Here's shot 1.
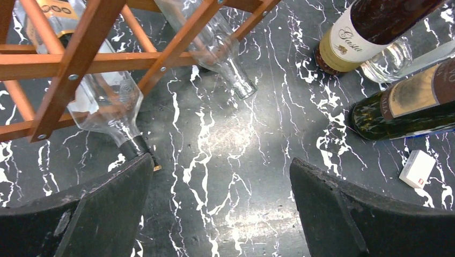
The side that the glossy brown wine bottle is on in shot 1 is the right.
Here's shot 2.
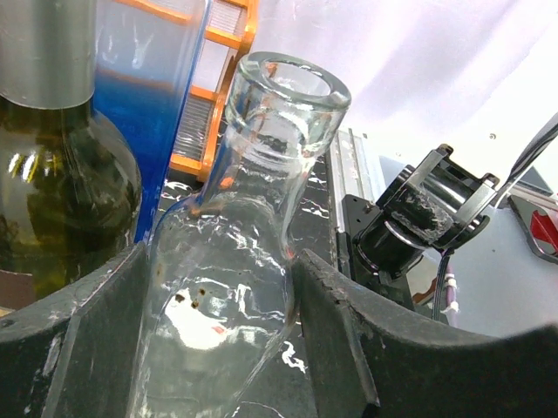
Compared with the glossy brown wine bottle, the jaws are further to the right in the image.
